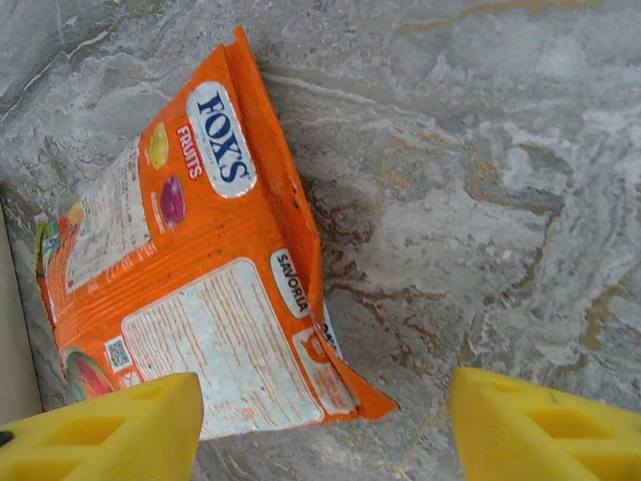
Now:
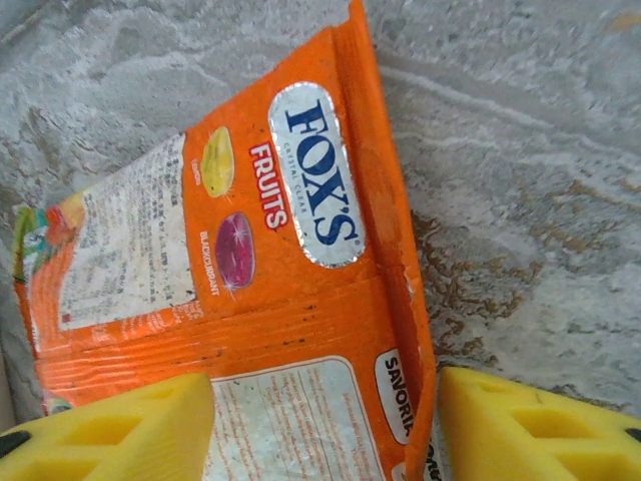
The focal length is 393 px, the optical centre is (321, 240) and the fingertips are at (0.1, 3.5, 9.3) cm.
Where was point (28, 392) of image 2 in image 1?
[50, 372]
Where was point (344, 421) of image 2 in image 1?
[254, 304]
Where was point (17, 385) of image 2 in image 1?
[41, 368]
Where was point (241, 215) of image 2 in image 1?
[175, 176]
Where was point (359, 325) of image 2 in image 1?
[255, 233]
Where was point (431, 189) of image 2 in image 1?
[311, 157]
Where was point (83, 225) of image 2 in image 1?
[82, 221]
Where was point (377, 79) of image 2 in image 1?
[256, 74]
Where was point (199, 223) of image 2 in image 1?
[150, 188]
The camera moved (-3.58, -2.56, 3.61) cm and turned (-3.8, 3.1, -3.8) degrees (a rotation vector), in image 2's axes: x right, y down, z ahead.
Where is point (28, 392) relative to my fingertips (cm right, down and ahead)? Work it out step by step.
In image 1: (50, 372)
Lens distortion: small
Without the rotation = (50, 372) rotated by (3.8, -3.1, 3.8) degrees = (15, 329)
Shift in y = 329 − 392 = -63 px
Pixels from centre = 329 − 240 = 89 px
Depth = (focal length × move down − pixels from centre × move ahead) ÷ shift = (393 × (-2.56) − 89 × 3.61) ÷ (-63) = (-1006.08 − 321.29) ÷ (-63) = -1327.37 ÷ (-63) = 21.1 cm
Right of the camera ≈ -16.0 cm
Down from the camera ≈ 8.2 cm
Offset = (right, down, depth) − fingertips = (-16.0, 8.2, 21.1) − (0.1, 3.5, 9.3) = (-16.1, 4.7, 11.8) cm
Would closing now pinch that exact spot? no
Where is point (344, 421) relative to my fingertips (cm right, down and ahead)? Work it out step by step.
In image 1: (254, 304)
Lens distortion: small
Without the rotation = (254, 304) rotated by (3.8, -3.1, 3.8) degrees = (229, 273)
Shift in y = 273 − 421 = -148 px
Pixels from centre = 273 − 240 = 33 px
Depth = (focal length × move down − pixels from centre × move ahead) ÷ shift = (393 × (-2.56) − 33 × 3.61) ÷ (-148) = (-1006.08 − 119.13) ÷ (-148) = -1125.21 ÷ (-148) = 7.6 cm
Right of the camera = (x − centre x) × depth ÷ focal length = (344 − 321) × 7.6 ÷ 393 = 0.4 cm
Down from the camera = (y − centre y) × depth ÷ focal length = (421 − 240) × 7.6 ÷ 393 = 3.5 cm
Offset = (right, down, depth) − fingertips = (0.4, 3.5, 7.6) − (0.1, 3.5, 9.3) = (0.3, 0.0, -1.7) cm
Would closing now pinch that exact spot? yes
